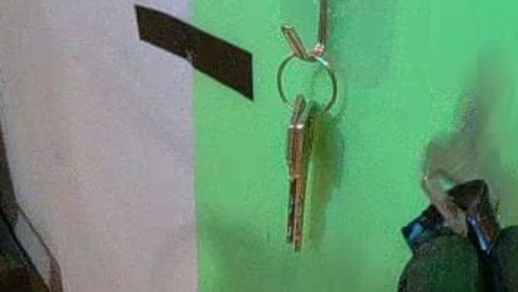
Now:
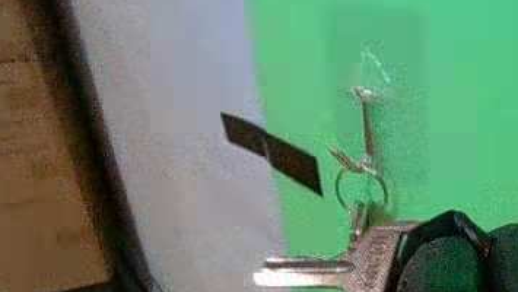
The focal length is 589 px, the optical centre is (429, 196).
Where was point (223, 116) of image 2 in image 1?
[138, 8]
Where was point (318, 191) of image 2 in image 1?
[249, 95]
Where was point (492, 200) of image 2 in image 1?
[464, 93]
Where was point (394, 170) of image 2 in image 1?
[348, 63]
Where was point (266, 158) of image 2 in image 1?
[187, 58]
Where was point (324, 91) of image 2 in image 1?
out of view
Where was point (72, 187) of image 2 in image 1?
out of view
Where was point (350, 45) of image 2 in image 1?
out of view
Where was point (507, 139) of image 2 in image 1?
[492, 23]
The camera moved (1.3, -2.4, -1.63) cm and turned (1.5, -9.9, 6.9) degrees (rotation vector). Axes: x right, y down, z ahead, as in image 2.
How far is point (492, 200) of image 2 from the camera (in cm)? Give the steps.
In image 1: (464, 93)
Lens distortion: small
Corrected for the turn = (464, 93) rotated by (-1.5, 9.9, -6.9) degrees = (555, 97)
Disparity in y = 97 - 200 = -103 px
Pixels from centre = 97 - 196 = -99 px
Depth = (focal length · move down - pixels from centre · move ahead) / disparity = (589 · (-2.4) - (-99) · (-1.63)) / (-103) = (-1413.6 - 161.37) / (-103) = -1574.97 / (-103) = 15.3 cm
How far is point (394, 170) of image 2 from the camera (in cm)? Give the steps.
In image 1: (348, 63)
Lens distortion: small
Corrected for the turn = (348, 63) rotated by (-1.5, 9.9, -6.9) degrees = (436, 85)
Disparity in y = 85 - 170 = -85 px
Pixels from centre = 85 - 196 = -111 px
Depth = (focal length · move down - pixels from centre · move ahead) / disparity = (589 · (-2.4) - (-111) · (-1.63)) / (-85) = (-1413.6 - 180.93) / (-85) = -1594.53 / (-85) = 18.8 cm
